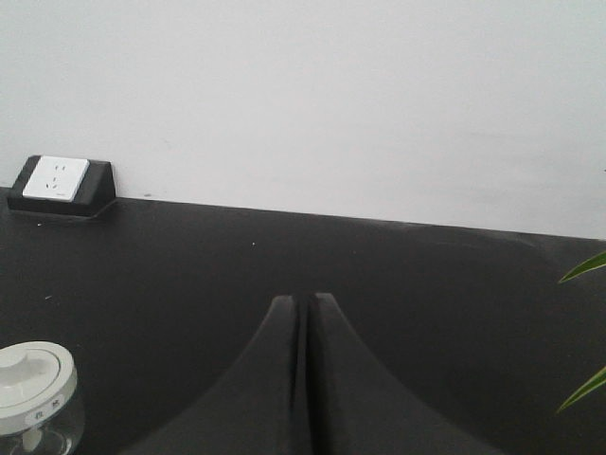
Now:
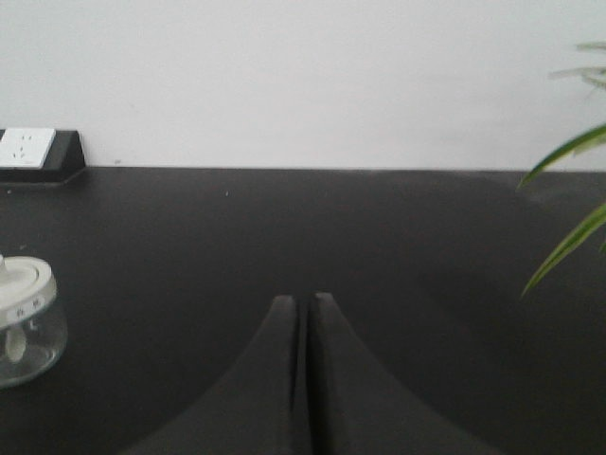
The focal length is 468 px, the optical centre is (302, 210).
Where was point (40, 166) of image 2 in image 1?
[71, 199]
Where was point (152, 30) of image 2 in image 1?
[192, 72]
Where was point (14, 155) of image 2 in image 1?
[47, 186]
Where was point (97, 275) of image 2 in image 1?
[118, 339]
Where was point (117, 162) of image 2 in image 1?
[148, 195]
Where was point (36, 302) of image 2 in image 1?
[55, 403]
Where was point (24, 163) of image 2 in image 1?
[56, 195]
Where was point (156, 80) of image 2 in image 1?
[192, 119]
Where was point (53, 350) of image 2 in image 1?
[70, 440]
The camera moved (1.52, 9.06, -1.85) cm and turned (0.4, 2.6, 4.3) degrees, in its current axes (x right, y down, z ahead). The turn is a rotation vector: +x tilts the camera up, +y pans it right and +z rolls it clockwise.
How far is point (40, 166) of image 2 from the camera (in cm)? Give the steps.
In image 1: (71, 199)
Lens distortion: small
With the camera's turn undone = (71, 199) rotated by (-0.4, -2.6, -4.3) degrees = (44, 221)
Parallax in y = 221 - 166 = 55 px
Pixels from centre = 221 - 210 = 11 px
Depth = (focal length · move down - pixels from centre · move ahead) / parallax = (468 · 9.06 - 11 · (-1.85)) / 55 = (4240.08 - (-20.35)) / 55 = 4260.43 / 55 = 77.5 cm
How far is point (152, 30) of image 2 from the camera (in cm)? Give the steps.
In image 1: (192, 72)
Lens distortion: small
With the camera's turn undone = (192, 72) rotated by (-0.4, -2.6, -4.3) degrees = (160, 83)
Parallax in y = 83 - 30 = 53 px
Pixels from centre = 83 - 210 = -127 px
Depth = (focal length · move down - pixels from centre · move ahead) / parallax = (468 · 9.06 - (-127) · (-1.85)) / 53 = (4240.08 - 234.95) / 53 = 4005.13 / 53 = 75.6 cm
